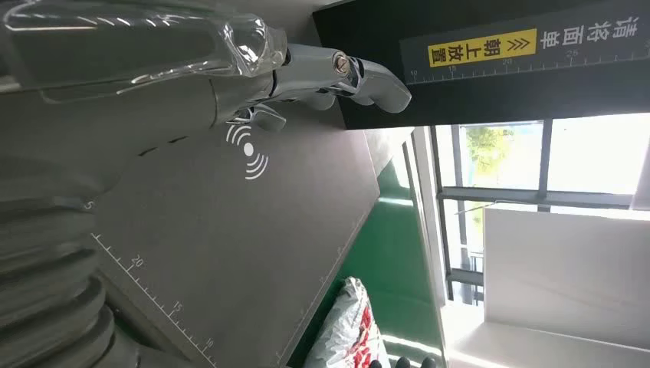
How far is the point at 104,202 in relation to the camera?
185 millimetres
